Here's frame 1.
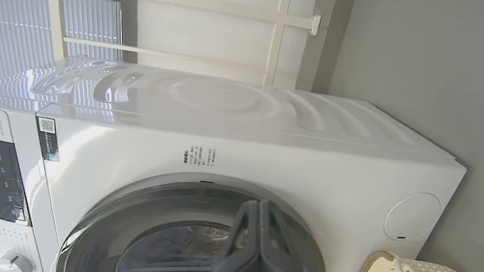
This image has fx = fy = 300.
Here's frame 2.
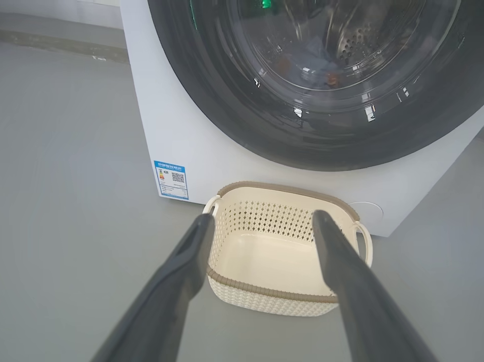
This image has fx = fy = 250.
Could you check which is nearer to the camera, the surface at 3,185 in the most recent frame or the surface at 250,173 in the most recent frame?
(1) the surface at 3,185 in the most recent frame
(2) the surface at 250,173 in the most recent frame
(2) the surface at 250,173 in the most recent frame

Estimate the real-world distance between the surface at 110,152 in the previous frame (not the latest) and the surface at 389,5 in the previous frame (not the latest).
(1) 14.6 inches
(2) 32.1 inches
(2) 32.1 inches

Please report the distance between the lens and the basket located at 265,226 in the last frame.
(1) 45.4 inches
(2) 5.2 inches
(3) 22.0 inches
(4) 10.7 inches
(3) 22.0 inches

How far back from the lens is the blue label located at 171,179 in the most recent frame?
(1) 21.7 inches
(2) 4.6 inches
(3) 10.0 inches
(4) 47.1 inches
(1) 21.7 inches

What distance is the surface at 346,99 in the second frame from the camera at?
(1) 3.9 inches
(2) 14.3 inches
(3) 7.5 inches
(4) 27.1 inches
(2) 14.3 inches

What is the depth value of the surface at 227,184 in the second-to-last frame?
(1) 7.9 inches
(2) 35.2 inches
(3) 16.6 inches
(3) 16.6 inches

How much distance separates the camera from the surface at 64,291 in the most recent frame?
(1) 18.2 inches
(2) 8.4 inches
(1) 18.2 inches

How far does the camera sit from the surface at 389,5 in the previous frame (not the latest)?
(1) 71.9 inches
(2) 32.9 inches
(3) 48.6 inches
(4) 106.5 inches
(2) 32.9 inches

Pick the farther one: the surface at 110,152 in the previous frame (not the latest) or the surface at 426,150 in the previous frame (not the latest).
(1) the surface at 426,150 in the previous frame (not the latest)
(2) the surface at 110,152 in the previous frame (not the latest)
(1) the surface at 426,150 in the previous frame (not the latest)

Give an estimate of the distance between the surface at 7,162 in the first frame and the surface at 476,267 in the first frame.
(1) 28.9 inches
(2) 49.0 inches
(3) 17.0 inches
(1) 28.9 inches

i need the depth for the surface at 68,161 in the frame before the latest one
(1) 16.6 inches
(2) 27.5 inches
(1) 16.6 inches

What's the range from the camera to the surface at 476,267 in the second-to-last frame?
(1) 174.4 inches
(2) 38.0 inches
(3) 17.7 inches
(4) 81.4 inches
(3) 17.7 inches

